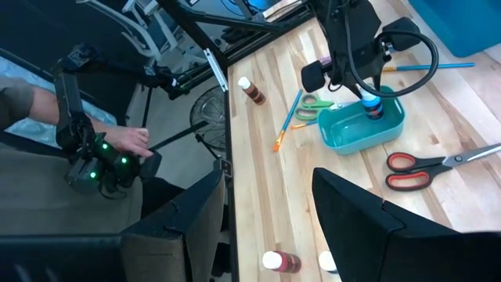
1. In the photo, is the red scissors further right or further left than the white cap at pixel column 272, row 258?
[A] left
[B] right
[B]
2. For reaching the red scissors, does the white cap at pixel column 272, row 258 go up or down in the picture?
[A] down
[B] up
[B]
